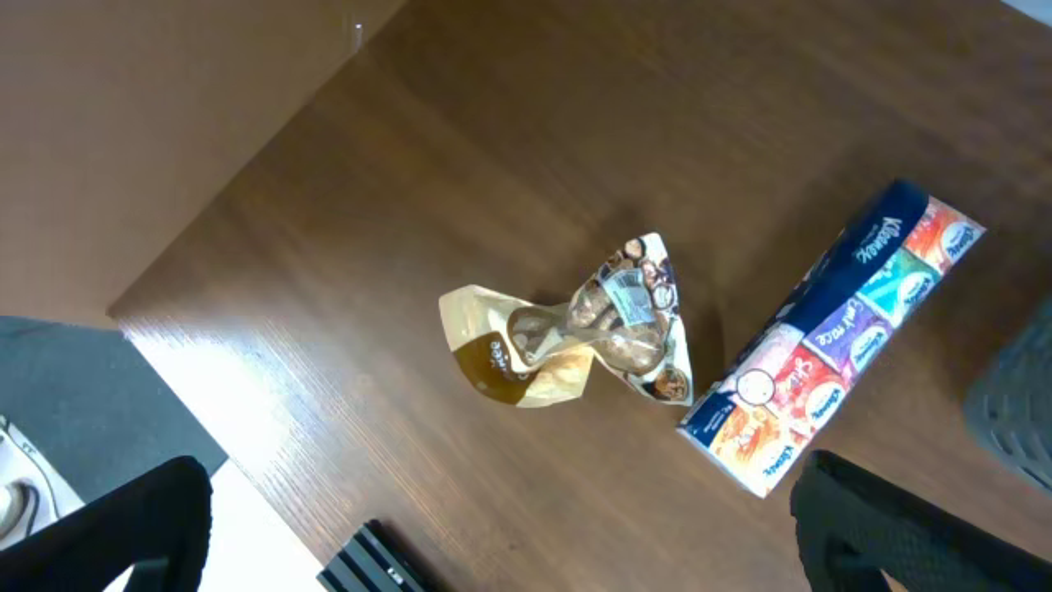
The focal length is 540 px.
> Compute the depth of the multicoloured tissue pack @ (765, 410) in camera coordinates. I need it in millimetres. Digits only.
393
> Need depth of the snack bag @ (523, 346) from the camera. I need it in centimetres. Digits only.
43.7
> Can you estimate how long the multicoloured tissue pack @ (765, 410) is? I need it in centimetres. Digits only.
26.4
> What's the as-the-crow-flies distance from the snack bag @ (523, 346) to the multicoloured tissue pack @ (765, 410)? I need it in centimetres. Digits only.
18.9
